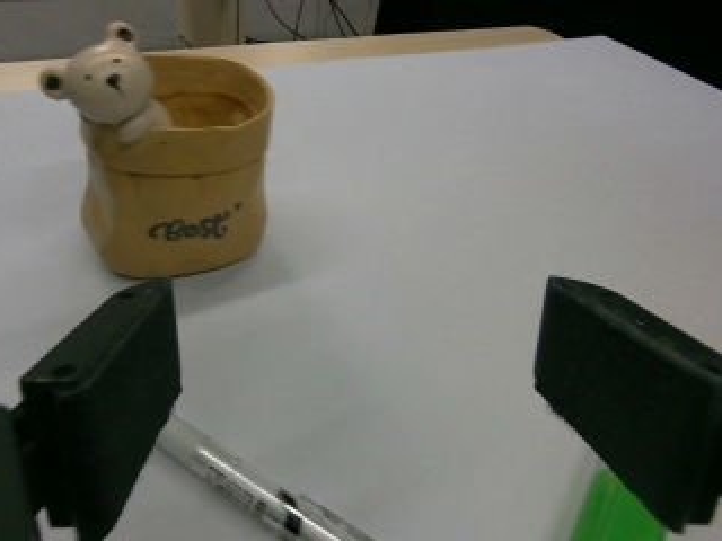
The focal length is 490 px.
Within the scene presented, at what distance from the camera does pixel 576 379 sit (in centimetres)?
8.9

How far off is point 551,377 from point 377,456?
0.101 metres

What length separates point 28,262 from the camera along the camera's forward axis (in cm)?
20.7

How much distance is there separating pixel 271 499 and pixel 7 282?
147 millimetres

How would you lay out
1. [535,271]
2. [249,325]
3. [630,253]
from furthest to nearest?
[630,253], [535,271], [249,325]

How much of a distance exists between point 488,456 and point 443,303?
0.253 feet

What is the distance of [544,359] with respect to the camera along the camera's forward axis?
0.317ft

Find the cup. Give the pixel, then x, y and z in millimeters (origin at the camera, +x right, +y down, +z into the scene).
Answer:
(177, 170), at (-70, -38, 180)

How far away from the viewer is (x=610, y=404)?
8.2cm

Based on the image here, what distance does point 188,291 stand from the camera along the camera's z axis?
0.215 meters

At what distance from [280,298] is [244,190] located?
5.2 cm

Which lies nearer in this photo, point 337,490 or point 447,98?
point 337,490

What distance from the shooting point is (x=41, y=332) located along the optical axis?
18.4 centimetres

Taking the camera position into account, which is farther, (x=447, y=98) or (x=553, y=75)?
(x=553, y=75)

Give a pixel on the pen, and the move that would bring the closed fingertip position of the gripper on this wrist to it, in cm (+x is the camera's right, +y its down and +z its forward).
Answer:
(260, 497), offset (-3.3, 6.6, 4.0)

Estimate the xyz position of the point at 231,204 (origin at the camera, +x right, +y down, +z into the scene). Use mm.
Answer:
(-55, -28, 203)

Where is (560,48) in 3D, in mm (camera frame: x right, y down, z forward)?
(231, -259, 587)

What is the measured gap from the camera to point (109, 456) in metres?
0.064

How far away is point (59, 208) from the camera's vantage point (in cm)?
23.5
